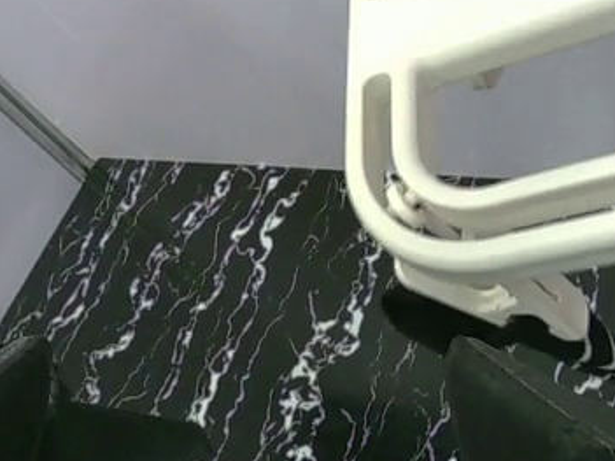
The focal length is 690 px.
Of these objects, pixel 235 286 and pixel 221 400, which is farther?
pixel 235 286

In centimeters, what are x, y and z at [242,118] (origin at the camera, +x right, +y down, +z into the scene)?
(-7.4, -12.6, 77.8)

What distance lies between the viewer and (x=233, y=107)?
0.765 meters

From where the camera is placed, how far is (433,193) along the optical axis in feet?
0.513

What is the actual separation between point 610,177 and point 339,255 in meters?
0.586

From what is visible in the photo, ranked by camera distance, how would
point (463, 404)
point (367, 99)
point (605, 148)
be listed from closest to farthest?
point (463, 404) < point (367, 99) < point (605, 148)

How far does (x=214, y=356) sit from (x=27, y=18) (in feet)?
1.419

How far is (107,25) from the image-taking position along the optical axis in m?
0.712

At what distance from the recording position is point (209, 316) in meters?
0.758

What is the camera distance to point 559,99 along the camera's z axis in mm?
572

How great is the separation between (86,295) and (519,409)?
82.8 cm

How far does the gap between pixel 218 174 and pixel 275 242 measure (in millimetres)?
162

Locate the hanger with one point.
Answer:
(512, 7)

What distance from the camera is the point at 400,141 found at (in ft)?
0.533

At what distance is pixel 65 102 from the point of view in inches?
35.83

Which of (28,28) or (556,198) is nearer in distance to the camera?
(556,198)

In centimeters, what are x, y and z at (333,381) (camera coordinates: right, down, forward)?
(2.4, 14.2, 64.4)

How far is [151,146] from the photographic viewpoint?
92.7cm
